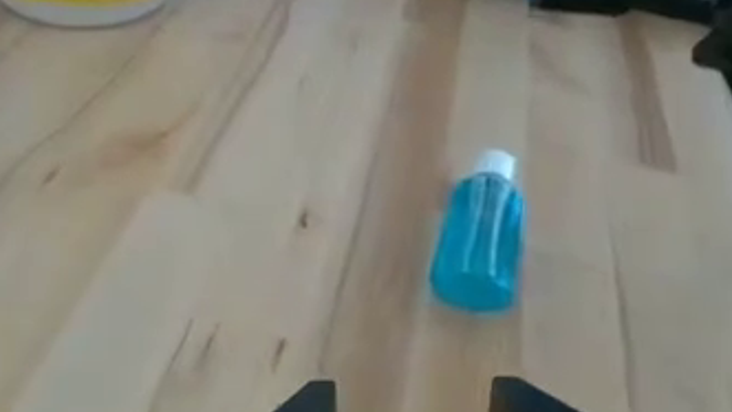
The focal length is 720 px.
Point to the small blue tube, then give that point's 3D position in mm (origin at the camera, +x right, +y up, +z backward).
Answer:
(479,241), at (48, -16, -307)

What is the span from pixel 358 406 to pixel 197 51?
25.6cm

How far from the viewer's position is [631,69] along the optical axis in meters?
0.491

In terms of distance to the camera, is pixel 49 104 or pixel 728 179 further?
pixel 728 179

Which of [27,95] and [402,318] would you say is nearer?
[402,318]

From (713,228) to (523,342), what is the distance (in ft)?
0.479

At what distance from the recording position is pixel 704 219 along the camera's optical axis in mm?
374

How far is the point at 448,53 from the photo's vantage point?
1.543 feet

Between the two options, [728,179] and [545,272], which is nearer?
[545,272]

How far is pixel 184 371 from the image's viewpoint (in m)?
0.256

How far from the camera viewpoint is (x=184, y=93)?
15.43 inches

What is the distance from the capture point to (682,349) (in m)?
0.300

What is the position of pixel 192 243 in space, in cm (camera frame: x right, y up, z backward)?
(-7.4, -1.7, -30.6)

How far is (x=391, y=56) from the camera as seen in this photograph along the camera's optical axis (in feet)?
1.500

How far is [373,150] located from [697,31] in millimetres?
319

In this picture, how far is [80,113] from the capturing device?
0.364m

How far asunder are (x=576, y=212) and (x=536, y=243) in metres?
0.038

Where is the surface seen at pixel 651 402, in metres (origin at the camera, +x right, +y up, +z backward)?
(0.113, -0.078, -0.276)
